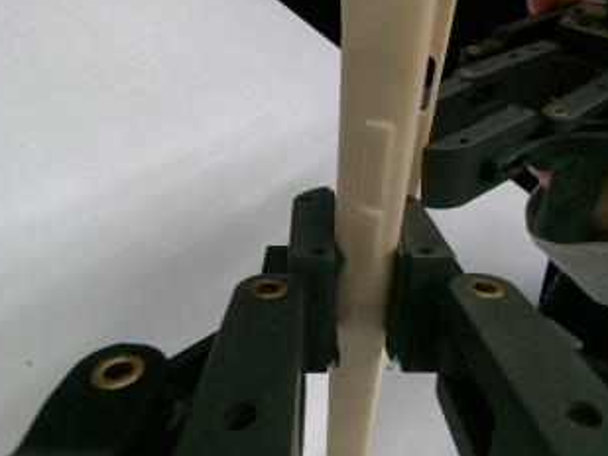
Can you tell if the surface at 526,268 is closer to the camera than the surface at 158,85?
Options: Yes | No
No
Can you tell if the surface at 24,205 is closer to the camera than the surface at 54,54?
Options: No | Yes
Yes
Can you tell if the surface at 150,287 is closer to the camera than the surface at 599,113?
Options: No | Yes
No
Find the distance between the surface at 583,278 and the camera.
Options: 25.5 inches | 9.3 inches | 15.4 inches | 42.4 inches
9.3 inches
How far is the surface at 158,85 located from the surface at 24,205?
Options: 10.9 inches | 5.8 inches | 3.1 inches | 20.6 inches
5.8 inches
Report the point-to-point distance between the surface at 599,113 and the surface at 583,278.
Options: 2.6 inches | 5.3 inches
5.3 inches
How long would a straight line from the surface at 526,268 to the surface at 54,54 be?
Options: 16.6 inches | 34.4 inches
16.6 inches
